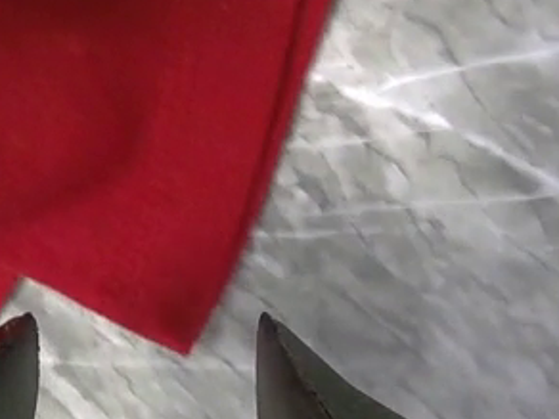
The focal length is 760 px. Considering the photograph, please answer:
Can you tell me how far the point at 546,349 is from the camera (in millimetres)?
155

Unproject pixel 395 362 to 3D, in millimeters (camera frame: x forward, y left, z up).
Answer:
(167, -25, -33)

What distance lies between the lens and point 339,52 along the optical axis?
0.143 m

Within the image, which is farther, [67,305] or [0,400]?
[67,305]

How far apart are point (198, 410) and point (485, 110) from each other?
10.3cm

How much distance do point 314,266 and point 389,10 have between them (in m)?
0.055

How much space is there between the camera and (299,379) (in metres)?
0.108

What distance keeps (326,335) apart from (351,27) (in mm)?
67

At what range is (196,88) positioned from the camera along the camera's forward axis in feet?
0.483

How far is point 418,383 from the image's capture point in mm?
167

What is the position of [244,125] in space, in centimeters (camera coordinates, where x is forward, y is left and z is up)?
(14.9, 0.7, 1.6)

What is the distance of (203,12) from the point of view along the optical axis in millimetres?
142

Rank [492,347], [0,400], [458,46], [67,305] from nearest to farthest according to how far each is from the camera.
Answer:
[0,400], [458,46], [492,347], [67,305]

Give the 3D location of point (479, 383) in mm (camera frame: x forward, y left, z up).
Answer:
(163, -41, -37)

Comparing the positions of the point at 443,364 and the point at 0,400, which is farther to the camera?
the point at 443,364

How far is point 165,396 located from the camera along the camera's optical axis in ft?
0.631

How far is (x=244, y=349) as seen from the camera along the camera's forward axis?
0.178 m

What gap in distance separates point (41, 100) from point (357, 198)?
66mm

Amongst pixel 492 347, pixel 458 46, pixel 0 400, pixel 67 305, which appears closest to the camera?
pixel 0 400

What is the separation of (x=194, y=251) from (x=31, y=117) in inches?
1.74

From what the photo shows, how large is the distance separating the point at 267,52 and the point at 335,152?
0.024 metres

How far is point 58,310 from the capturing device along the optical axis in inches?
7.54

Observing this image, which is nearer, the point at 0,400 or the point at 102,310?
the point at 0,400
